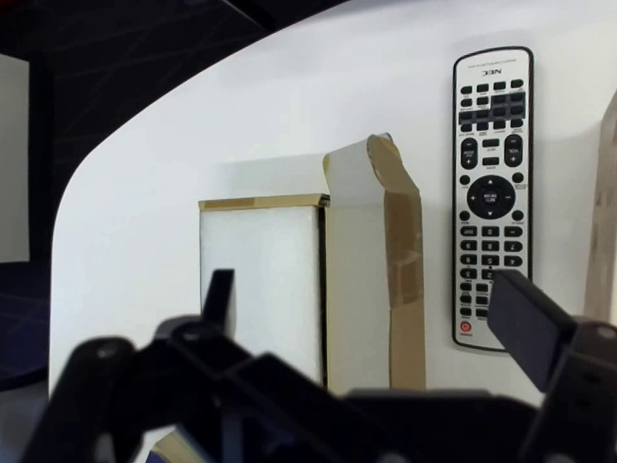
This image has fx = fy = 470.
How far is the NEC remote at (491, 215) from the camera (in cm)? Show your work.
True size ≈ 20.5 cm
Endpoints: (491, 350), (493, 48)
Size in the image = √((493 − 491)² + (350 − 48)²) = 302 px
Distance from the camera = focal length × true size ÷ size in the image = 470 × 20.5 ÷ 302 = 31.9 cm
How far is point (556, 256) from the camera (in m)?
0.315
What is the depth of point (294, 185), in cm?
41.5
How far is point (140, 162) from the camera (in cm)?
50.8
